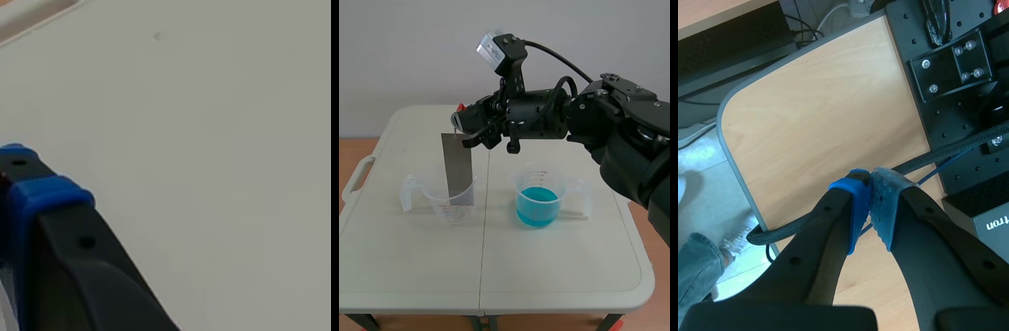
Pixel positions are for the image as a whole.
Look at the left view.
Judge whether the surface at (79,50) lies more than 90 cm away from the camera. no
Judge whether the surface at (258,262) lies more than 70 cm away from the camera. no
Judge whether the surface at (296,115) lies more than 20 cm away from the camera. yes
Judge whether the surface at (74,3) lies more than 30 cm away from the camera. yes
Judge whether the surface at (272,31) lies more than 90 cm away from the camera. no
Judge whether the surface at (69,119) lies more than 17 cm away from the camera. yes
